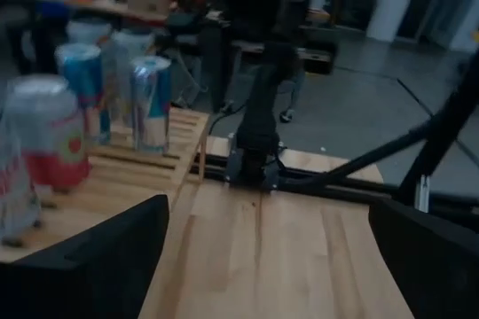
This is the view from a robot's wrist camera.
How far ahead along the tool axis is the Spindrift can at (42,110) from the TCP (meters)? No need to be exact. Around 0.20 meters forward.
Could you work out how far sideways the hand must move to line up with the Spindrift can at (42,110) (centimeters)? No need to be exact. 23 centimeters left, roughly.
